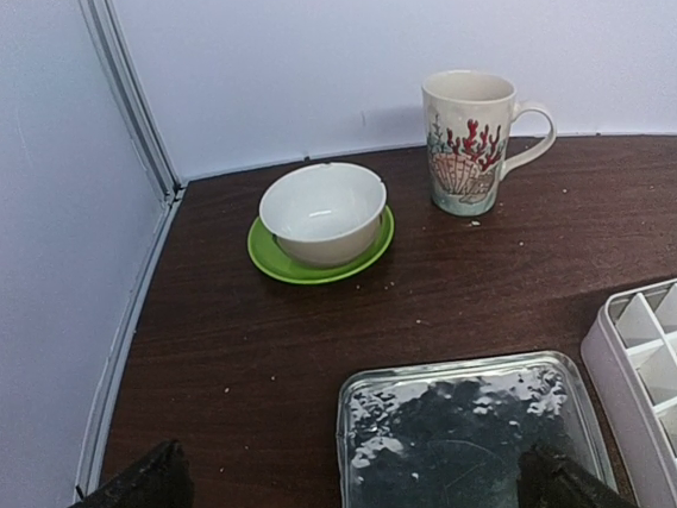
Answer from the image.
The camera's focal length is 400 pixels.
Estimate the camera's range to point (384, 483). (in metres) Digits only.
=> 0.237
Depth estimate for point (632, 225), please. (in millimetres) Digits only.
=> 375
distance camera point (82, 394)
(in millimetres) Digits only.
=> 329
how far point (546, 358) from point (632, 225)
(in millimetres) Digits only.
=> 228
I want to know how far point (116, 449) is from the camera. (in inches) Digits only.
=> 10.8
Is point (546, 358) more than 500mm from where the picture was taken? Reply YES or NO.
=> NO
